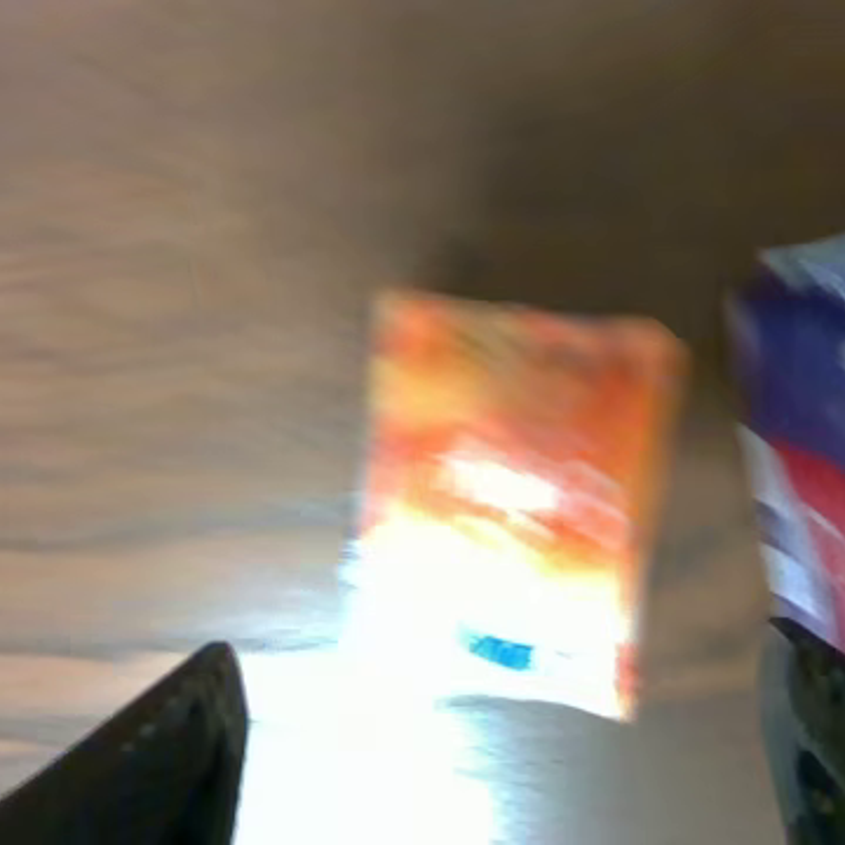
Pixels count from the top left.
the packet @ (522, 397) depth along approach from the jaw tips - 0.052 m
